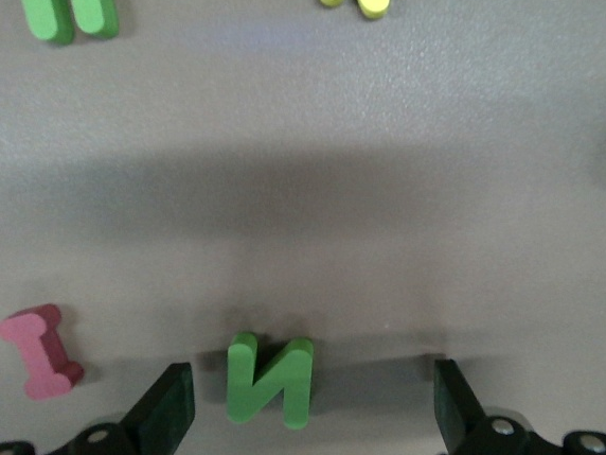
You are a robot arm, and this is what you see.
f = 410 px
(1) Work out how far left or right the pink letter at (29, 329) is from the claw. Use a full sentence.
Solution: The left/right gap between the gripper fingers and the pink letter at (29, 329) measures 9.7 cm left.
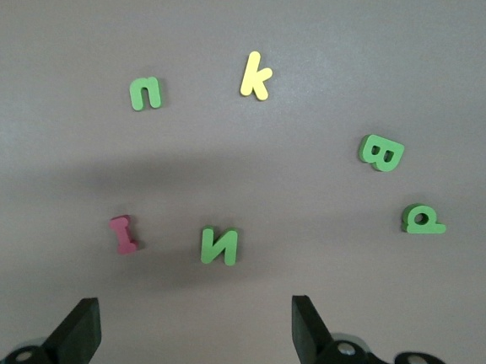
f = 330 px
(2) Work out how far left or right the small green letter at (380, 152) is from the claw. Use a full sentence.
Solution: The left/right gap between the gripper fingers and the small green letter at (380, 152) measures 14.2 cm right.
